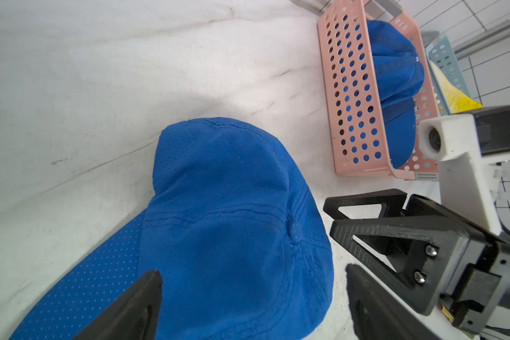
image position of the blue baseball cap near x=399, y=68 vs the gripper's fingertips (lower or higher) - higher
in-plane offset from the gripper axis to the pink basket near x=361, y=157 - 0.16 m right; 0.03 m down
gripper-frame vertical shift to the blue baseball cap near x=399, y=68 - 0.07 m up
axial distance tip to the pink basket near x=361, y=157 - 0.19 m
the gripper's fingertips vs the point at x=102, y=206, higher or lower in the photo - lower
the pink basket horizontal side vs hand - right
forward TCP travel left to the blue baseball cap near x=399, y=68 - 0.28 m
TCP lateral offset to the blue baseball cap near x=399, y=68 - 0.24 m right
